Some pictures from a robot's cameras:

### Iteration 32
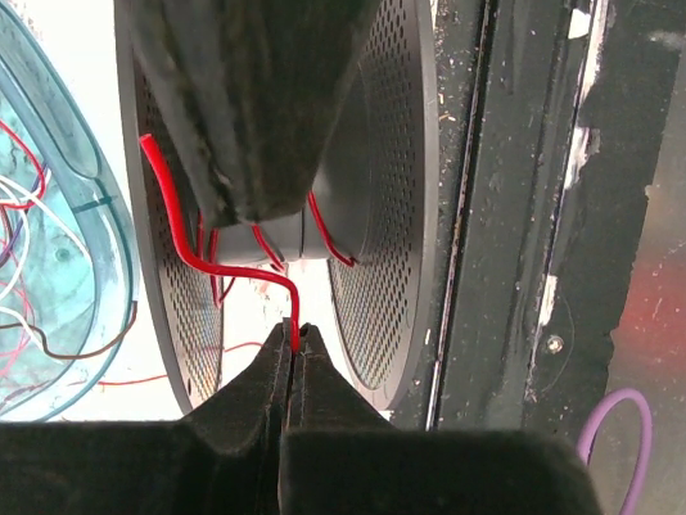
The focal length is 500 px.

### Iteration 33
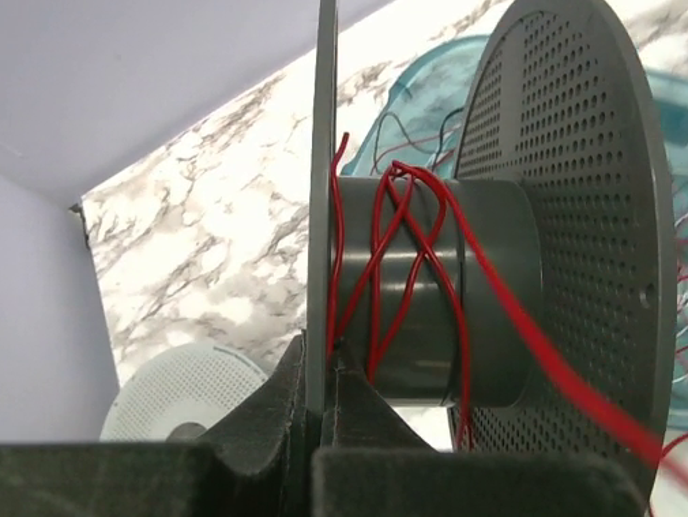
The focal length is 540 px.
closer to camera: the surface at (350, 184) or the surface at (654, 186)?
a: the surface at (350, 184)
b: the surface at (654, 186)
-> b
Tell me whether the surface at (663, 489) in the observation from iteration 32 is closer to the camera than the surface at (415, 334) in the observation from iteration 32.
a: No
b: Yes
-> a
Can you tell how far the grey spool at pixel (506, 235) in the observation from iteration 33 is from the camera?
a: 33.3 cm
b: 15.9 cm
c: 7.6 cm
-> b
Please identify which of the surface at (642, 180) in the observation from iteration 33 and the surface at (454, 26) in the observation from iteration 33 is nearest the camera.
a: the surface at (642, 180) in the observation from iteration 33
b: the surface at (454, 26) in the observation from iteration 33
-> a
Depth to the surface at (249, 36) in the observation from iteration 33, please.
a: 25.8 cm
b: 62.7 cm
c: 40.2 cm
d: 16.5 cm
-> b
